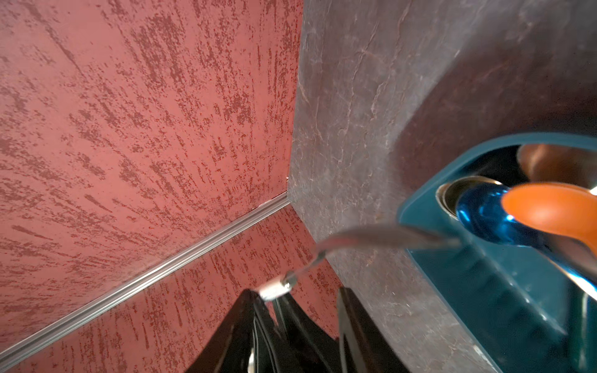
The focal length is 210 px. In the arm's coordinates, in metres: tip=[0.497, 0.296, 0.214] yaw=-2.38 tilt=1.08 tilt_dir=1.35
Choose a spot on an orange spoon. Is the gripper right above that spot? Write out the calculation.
Orange spoon: pixel (539, 211)
Where the gripper would land: (521, 131)
Error right in the picture ~ 0.040 m
Error up in the picture ~ -0.008 m
Picture right, in the arm's axes = (cos(yaw), sin(yaw)) = (cos(-2.38), sin(-2.38)) = (-0.724, -0.690)
Picture up, in the arm's axes = (-sin(yaw), cos(yaw)) = (0.690, -0.724)
Move = error right * picture right + error up * picture up = 0.040 * (-0.724, -0.690) + (-0.008) * (0.690, -0.724) = (-0.034, -0.022) m
New position = tip + move = (0.497, 0.296) + (-0.034, -0.022) = (0.463, 0.274) m
Length of the move = sqrt((-0.034)**2 + (-0.022)**2) = 0.040 m
Lined up (within 0.02 m)? 0.040 >= 0.02, so no
